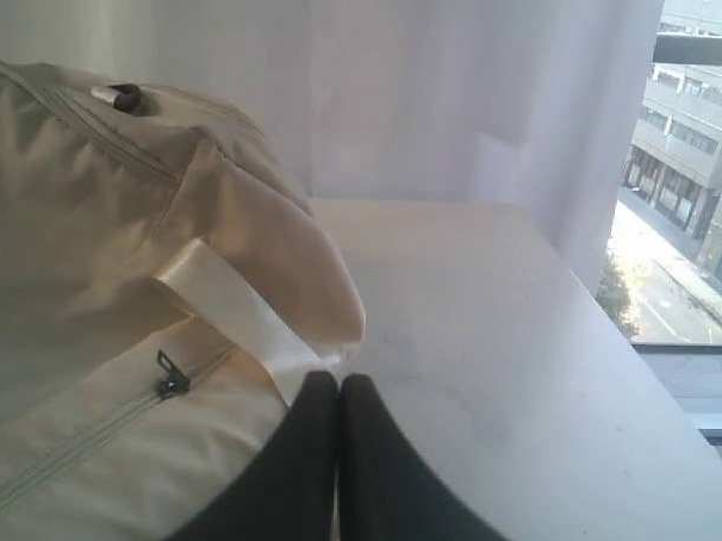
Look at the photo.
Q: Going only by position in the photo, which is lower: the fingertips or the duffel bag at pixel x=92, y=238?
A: the fingertips
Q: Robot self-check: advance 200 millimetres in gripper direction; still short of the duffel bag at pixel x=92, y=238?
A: yes
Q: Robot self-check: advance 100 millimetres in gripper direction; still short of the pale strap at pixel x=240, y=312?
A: yes
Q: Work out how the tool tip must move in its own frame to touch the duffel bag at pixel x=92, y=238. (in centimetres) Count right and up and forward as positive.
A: -15.3, -4.6, 25.6
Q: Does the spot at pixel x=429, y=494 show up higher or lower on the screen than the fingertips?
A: lower
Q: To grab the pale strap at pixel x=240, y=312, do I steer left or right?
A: left
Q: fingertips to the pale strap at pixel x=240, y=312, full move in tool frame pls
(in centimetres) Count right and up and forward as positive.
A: -5.4, -7.3, 20.3
